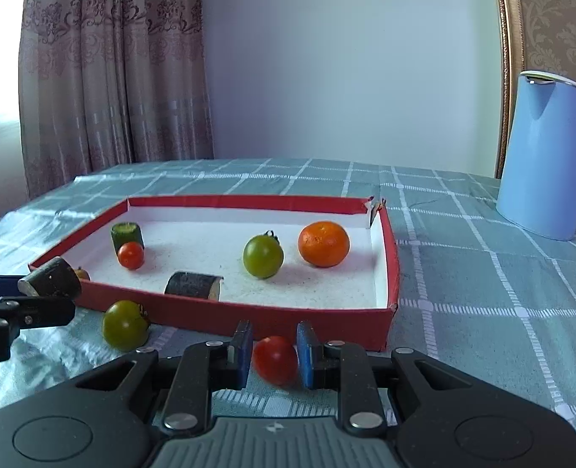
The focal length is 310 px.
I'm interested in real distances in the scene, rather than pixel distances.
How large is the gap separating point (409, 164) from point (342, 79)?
0.40 meters

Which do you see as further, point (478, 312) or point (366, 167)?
point (366, 167)

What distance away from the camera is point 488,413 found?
0.163ft

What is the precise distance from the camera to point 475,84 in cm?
82.5

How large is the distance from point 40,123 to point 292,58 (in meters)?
0.95

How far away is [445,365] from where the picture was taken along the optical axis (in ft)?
0.25

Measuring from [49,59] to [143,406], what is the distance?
1218 millimetres

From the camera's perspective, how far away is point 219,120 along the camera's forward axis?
4.541 feet

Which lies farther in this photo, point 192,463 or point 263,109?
point 263,109

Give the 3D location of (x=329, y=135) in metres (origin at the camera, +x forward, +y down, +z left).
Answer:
(1.172, -0.380, -0.160)

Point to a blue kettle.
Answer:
[545, 156]

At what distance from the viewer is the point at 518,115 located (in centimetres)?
35.6

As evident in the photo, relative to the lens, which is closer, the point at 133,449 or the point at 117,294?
the point at 133,449

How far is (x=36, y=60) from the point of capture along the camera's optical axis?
0.66m

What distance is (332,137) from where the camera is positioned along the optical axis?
1.17 metres

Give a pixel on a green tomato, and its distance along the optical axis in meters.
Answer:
[263, 256], 0.254 meters

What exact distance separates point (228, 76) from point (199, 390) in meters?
1.43

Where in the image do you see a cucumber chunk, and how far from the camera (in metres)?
[127, 234], 0.292 metres

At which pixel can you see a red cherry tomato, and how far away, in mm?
(275, 359), 146 mm

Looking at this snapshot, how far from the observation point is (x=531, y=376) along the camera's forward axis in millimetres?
146

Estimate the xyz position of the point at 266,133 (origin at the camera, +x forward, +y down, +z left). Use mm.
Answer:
(1299, -430, 88)
